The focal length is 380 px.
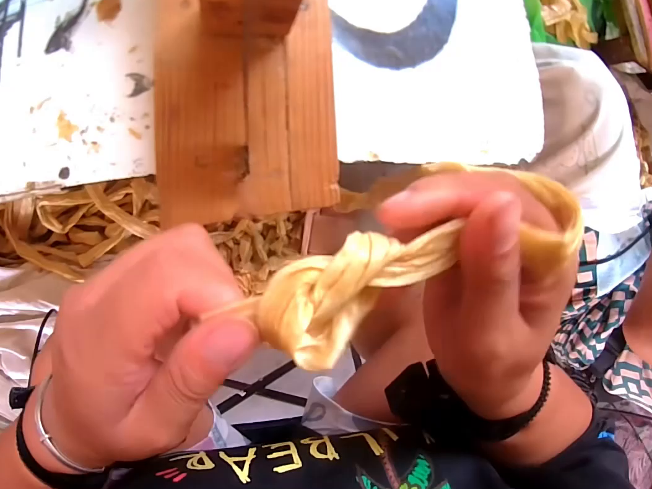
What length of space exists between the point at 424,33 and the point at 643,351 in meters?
0.413

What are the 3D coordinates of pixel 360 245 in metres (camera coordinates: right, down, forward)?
(0.010, 0.000, 0.111)

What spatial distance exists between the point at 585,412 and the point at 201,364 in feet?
0.982

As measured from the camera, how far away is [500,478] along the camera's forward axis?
0.642ft

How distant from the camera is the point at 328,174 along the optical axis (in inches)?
7.13

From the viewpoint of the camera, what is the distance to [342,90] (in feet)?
0.698

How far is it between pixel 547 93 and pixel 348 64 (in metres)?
0.273

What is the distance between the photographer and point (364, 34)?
0.211m

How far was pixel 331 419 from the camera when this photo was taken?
365mm

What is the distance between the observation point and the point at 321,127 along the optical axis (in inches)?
6.96

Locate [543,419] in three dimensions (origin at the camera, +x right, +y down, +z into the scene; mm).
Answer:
(144, 108, 196)

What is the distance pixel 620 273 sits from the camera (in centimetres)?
40.3

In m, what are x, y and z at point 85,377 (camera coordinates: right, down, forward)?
(-0.075, 0.041, 0.096)

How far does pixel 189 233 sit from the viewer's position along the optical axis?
0.119 metres

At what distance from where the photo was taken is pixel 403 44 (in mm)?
217

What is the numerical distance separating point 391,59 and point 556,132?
0.861 ft

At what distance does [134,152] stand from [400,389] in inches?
8.34

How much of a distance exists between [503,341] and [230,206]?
0.429 feet
